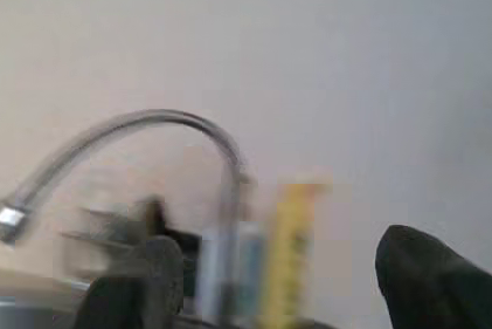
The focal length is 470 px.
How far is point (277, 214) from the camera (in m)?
0.584
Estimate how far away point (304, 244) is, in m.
0.553
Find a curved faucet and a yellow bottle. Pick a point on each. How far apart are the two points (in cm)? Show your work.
Curved faucet: pixel (7, 218), depth ~ 44.9 cm
Yellow bottle: pixel (284, 268), depth ~ 55.8 cm
Offset in the image plane ~ 28.0 cm
Depth offset = 55.8 - 44.9 = 10.9 cm
Total distance = sqrt(offset in the image plane**2 + depth offset**2) = sqrt(28.0**2 + 10.9**2) = 30.0 cm
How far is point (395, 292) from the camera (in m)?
0.092
